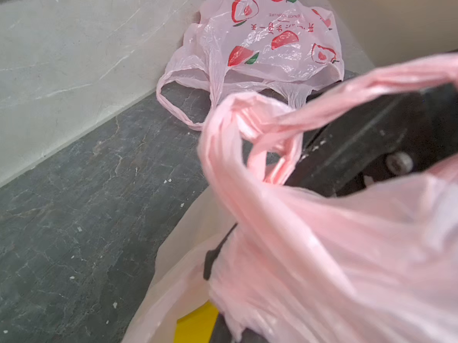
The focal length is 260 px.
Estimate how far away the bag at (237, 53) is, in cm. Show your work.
True size ≈ 36.8 cm
Opposite edges: (166, 69), (337, 31)
Size in the image = √((337 - 166)² + (69 - 31)²) = 175 px
Distance from the camera = focal length × true size / size in the image = 260 × 36.8 / 175 = 54.7 cm
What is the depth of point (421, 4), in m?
0.08
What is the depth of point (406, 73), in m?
0.06
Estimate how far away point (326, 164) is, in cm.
7.5
